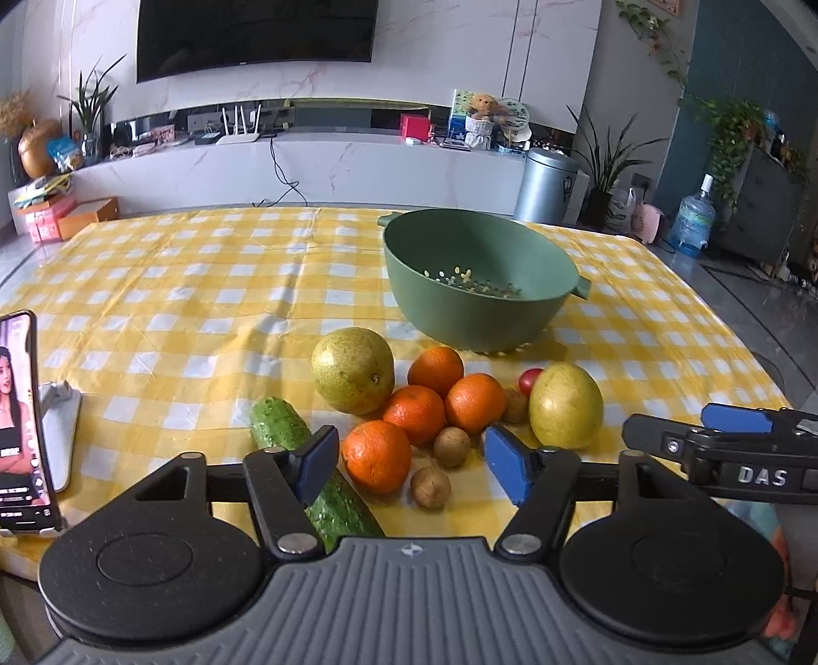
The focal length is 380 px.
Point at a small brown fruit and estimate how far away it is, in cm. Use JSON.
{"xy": [430, 486], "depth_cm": 22.2}
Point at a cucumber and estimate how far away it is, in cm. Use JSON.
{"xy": [339, 513], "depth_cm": 18.7}
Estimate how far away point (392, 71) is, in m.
1.51
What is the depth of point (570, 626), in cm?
3.9
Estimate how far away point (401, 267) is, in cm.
30.8
